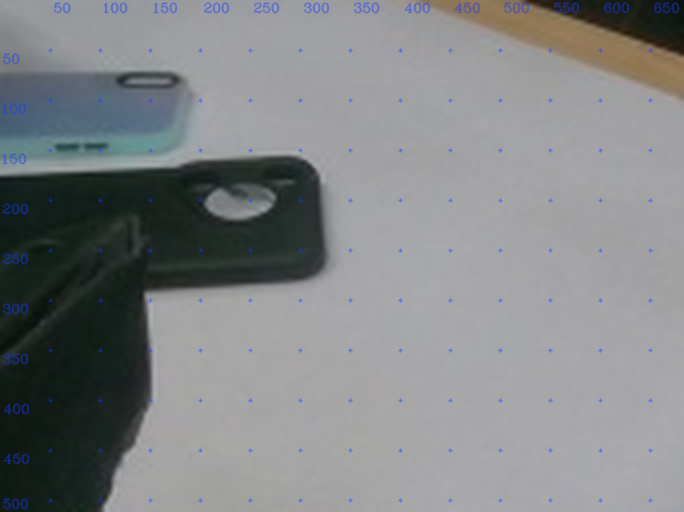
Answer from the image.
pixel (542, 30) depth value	58.3 cm
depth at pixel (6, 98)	45.7 cm
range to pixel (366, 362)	30.5 cm
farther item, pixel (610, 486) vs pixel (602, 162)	pixel (602, 162)
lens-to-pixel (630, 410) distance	28.1 cm
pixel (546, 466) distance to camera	26.6 cm
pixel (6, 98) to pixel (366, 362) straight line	26.2 cm
